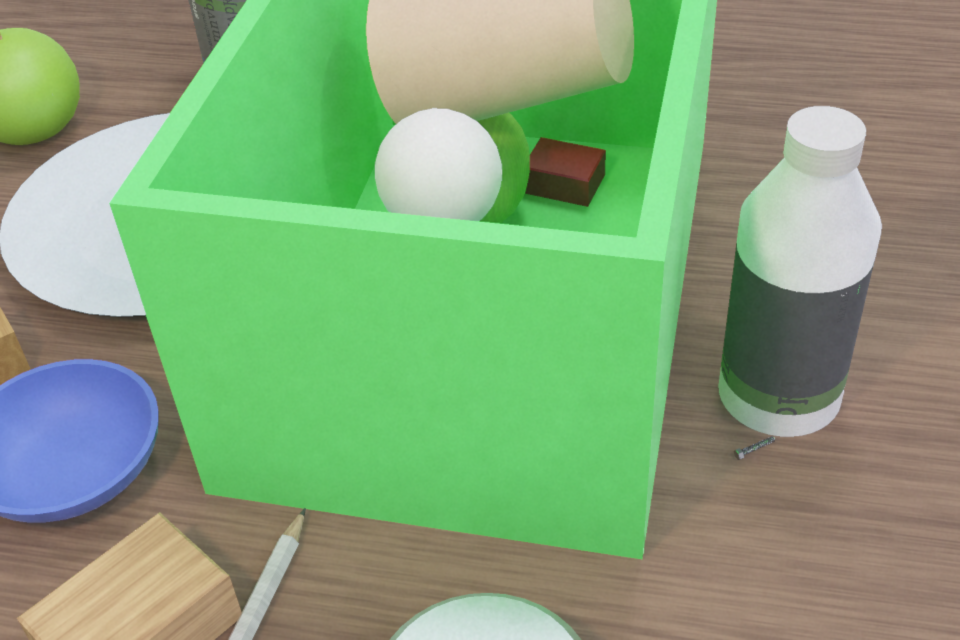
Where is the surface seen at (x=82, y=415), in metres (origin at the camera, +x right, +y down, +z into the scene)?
(-0.192, 0.046, 0.592)

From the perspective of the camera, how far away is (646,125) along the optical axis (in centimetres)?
71.7

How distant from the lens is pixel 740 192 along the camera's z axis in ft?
2.29

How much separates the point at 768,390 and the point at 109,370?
30.9 centimetres

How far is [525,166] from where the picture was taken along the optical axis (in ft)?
2.14

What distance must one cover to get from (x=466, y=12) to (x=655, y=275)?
0.677 feet

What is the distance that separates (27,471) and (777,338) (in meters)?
0.35

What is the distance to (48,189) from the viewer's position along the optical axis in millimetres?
710

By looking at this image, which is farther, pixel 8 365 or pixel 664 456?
pixel 8 365

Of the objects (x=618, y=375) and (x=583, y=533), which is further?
(x=583, y=533)

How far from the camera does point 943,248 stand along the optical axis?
655 mm

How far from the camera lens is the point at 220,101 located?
502mm

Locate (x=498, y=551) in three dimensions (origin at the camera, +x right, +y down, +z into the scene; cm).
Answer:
(0.8, 10.0, 53.0)

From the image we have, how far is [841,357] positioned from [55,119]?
485mm

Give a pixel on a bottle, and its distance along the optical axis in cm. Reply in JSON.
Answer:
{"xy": [800, 279], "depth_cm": 50.1}

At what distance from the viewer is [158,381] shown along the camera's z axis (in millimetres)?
613

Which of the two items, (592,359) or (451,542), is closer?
(592,359)

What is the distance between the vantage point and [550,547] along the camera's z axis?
530 millimetres

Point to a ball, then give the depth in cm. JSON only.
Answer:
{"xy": [438, 167], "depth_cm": 52.1}
